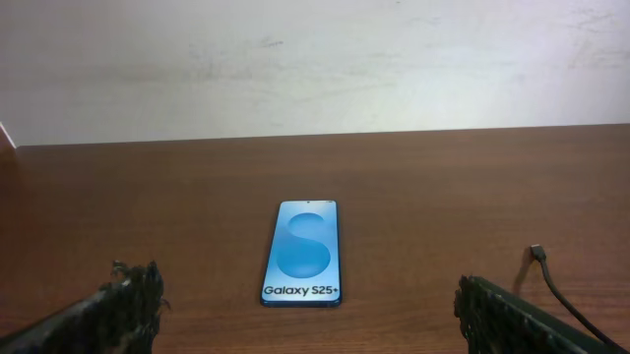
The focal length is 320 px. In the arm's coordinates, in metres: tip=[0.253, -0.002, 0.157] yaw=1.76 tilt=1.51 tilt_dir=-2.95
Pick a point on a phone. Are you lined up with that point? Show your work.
Phone: at (302, 276)
Spot straight below the gripper: below the image
Gap right in the image ≈ -0.020 m
Gap up in the image ≈ 0.160 m
Image right, in the arm's axes = (cos(yaw), sin(yaw)) = (cos(1.76), sin(1.76)) = (-0.188, 0.982)
Image up, in the arm's axes = (-sin(yaw), cos(yaw)) = (-0.982, -0.188)
Move = gap right × image right + gap up × image up = -0.020 × (-0.188, 0.982) + 0.160 × (-0.982, -0.188) = (-0.153, -0.050) m
New position = tip + move = (0.253, -0.002) + (-0.153, -0.050) = (0.100, -0.052) m
Distance to move = √((-0.153)² + (-0.050)²) = 0.161 m
Lined up (within 0.02 m)? 0.161 ≥ 0.02, so no
